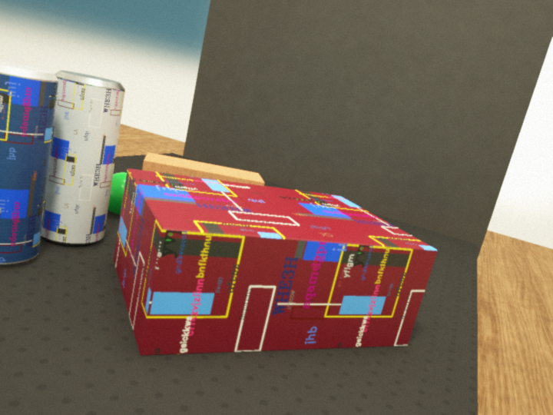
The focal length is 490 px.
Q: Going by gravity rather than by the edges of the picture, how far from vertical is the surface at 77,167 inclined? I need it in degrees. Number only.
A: 0
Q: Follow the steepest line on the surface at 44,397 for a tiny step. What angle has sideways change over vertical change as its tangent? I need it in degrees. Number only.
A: 90
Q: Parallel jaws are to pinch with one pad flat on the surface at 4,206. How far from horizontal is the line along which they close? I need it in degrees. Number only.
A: 0
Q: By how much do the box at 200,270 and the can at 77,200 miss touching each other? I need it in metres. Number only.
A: 0.029
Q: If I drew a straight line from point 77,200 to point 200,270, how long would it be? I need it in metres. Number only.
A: 0.163
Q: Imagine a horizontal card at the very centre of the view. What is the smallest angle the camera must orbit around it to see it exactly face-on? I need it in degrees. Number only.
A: 77
